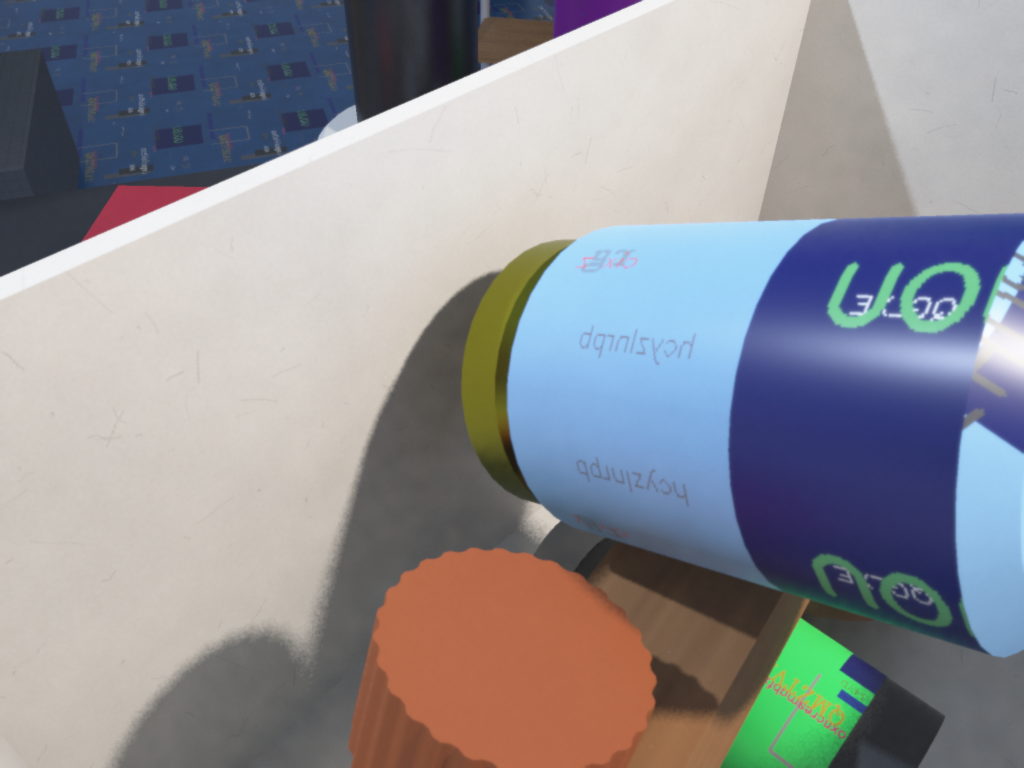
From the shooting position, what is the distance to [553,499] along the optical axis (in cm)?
18.3

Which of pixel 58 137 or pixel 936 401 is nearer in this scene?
pixel 936 401

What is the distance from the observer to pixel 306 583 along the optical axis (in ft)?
0.743

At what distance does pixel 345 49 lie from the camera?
250.0 cm

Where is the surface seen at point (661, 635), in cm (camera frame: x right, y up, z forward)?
(3.2, -5.4, 18.7)

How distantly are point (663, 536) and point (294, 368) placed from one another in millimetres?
83

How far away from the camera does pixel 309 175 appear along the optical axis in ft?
0.535

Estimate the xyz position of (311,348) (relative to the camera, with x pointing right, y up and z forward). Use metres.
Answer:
(-0.043, 0.008, 0.186)

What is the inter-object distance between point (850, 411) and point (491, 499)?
6.67 inches

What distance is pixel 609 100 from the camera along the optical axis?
0.737 ft

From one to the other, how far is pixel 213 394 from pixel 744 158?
207 millimetres

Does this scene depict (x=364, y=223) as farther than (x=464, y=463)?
No

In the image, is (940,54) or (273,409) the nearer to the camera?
(273,409)

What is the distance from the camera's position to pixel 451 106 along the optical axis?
0.598 ft

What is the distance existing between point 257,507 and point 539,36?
1.738m

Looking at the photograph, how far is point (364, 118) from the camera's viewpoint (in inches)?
16.91

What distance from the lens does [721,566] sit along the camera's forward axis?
16.1cm

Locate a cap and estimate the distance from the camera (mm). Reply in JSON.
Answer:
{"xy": [500, 670], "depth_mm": 142}
